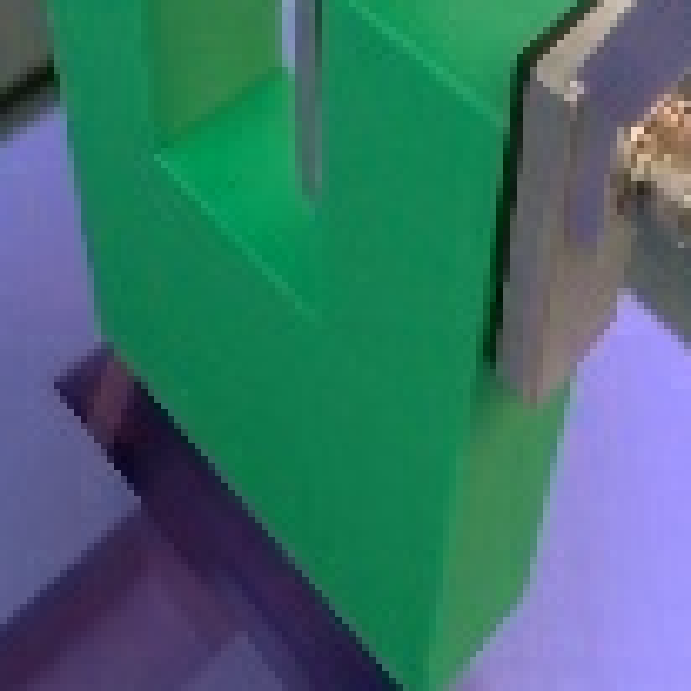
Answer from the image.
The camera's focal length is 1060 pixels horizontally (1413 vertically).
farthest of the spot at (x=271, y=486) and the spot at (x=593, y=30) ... the spot at (x=271, y=486)
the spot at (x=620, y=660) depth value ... 9.0 inches
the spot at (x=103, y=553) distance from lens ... 9.3 inches
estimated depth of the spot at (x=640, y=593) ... 9.4 inches
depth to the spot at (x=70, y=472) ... 9.5 inches
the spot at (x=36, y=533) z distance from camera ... 9.2 inches
